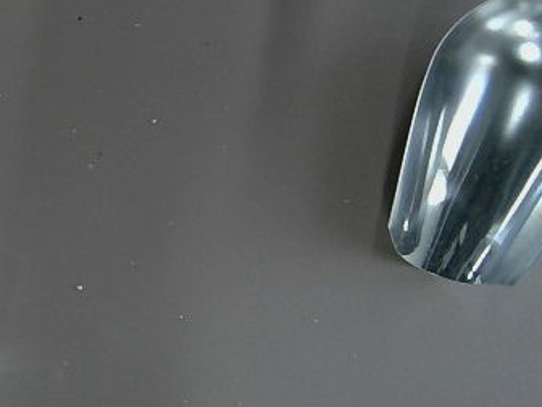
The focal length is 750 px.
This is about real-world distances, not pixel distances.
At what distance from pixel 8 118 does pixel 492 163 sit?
0.814ft

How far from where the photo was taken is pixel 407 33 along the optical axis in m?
0.40

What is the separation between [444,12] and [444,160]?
83 millimetres

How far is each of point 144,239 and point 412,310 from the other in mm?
144

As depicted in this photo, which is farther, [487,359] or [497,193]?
[487,359]

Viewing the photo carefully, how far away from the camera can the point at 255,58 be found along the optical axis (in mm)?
393

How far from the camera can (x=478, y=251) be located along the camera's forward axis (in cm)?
38.4

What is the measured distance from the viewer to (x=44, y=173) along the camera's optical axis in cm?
38.7

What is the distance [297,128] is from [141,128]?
8.3 centimetres

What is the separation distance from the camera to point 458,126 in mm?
375

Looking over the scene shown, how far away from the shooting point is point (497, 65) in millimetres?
374

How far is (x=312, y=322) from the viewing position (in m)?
0.40

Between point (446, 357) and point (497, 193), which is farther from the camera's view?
point (446, 357)

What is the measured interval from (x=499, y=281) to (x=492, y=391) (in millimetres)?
62

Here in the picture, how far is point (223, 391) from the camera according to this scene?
397 mm

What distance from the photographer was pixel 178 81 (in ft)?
1.28

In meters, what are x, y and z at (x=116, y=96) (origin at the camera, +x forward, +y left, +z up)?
(0.388, 0.082, 0.057)

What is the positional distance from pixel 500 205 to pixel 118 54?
20.8cm

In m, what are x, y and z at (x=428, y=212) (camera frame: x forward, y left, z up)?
(0.383, -0.077, -0.004)

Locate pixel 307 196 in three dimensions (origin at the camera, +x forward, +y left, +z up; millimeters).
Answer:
(398, -19, 4)
